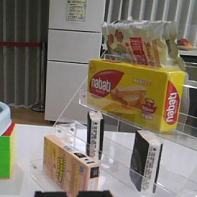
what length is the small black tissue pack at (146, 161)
86 mm.
